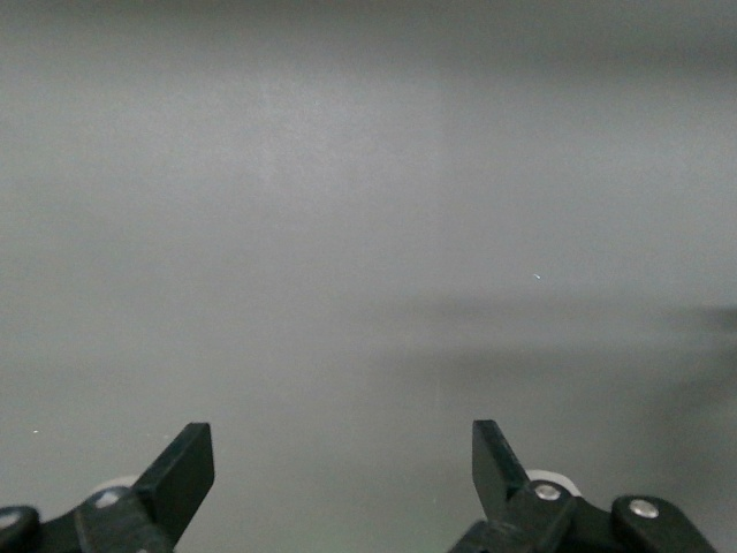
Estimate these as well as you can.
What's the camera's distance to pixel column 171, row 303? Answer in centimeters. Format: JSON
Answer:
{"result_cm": 58.2}
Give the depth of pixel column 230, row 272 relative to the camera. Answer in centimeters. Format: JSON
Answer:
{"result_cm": 57.2}
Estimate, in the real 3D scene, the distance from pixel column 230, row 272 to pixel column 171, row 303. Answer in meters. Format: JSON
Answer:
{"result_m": 0.092}
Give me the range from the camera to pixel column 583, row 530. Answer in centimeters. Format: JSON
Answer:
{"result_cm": 9.9}
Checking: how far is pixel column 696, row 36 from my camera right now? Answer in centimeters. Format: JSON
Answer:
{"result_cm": 50.7}
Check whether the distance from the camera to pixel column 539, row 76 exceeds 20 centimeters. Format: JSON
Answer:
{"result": true}
